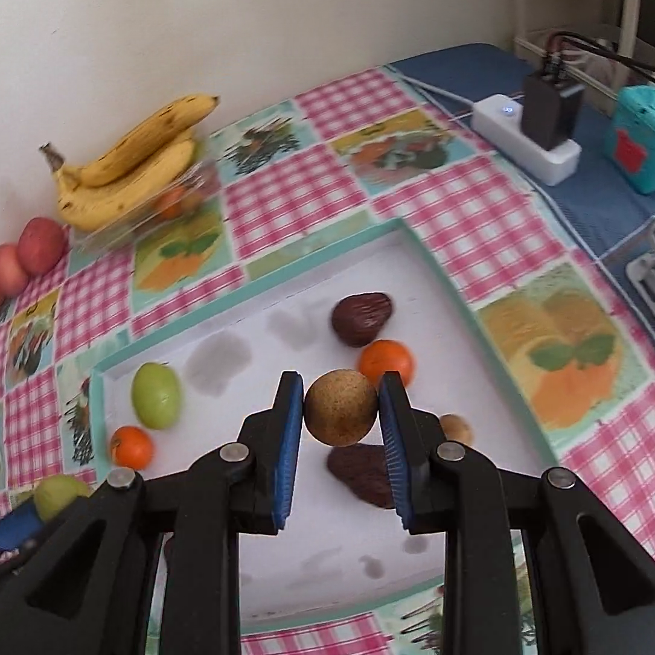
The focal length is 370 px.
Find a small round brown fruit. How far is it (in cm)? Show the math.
Position in the image: (339, 399)
Edges: (340, 369), (340, 446)
Apparent size = 446 - 369 = 77 px
True size ≈ 2.6 cm
Distance from the camera = focal length * true size / apparent size = 370 * 2.6 / 77 = 12.5 cm
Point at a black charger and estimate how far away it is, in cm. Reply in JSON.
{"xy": [550, 97], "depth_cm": 23.4}
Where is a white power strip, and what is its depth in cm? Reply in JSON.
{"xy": [497, 116], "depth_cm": 31.3}
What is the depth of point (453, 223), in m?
0.287
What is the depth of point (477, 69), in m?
0.414
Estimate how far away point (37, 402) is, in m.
0.295
